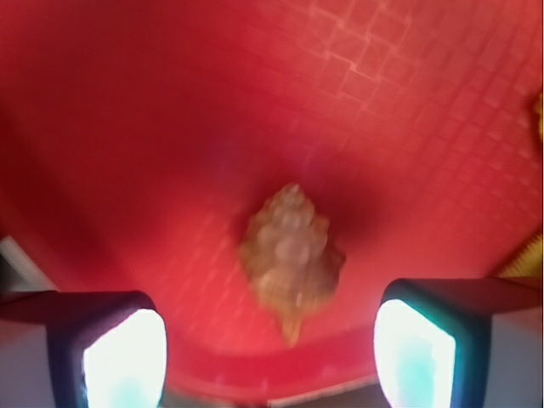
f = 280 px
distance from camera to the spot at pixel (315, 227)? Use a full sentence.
From where the picture was taken, the spot at pixel (315, 227) is about 9.5 cm away.
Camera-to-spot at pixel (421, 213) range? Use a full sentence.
The range from the camera to the spot at pixel (421, 213) is 10.7 cm.
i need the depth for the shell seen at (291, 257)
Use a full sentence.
In this image, the depth of the shell seen at (291, 257) is roughly 9.3 cm.
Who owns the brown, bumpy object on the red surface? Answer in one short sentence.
I can't tell from the photo who owns it.
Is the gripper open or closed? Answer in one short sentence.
The gripper is open, with a wide gap between its fingers.
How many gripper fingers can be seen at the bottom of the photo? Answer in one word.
Two
